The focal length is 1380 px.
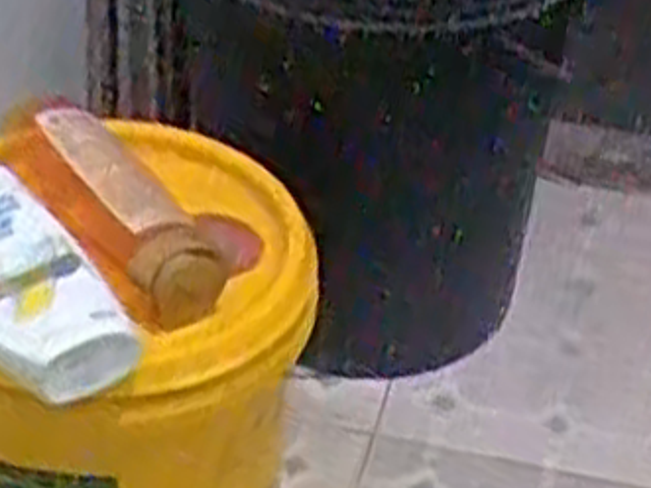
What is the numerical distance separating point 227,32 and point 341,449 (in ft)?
1.162

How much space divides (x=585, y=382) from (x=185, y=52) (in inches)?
17.35

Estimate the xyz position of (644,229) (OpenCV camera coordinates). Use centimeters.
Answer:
(31.6, -1.5, 135.3)

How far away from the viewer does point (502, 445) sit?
1.124 meters

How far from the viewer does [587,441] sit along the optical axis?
1.128m

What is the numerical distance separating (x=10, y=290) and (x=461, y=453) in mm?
457

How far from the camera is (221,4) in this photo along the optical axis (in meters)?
1.134

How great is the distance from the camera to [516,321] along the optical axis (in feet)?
3.813

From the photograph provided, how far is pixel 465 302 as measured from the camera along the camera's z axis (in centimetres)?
118.2

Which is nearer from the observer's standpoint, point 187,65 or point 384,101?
point 384,101

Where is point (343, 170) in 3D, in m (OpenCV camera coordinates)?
(0.015, -0.063, 1.180)

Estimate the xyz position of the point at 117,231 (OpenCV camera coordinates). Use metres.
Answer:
(-0.122, -0.007, 0.820)

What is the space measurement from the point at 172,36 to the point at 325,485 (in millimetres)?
409

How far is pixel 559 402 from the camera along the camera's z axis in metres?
1.140

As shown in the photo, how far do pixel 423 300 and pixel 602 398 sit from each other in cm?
18.2

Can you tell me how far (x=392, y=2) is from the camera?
3.196ft

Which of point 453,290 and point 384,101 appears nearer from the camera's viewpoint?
point 384,101

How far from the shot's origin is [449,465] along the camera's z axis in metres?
1.102

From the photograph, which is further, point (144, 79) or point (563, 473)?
point (144, 79)

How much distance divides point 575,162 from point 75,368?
82.0 cm

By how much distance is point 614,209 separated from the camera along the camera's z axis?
1.383 meters
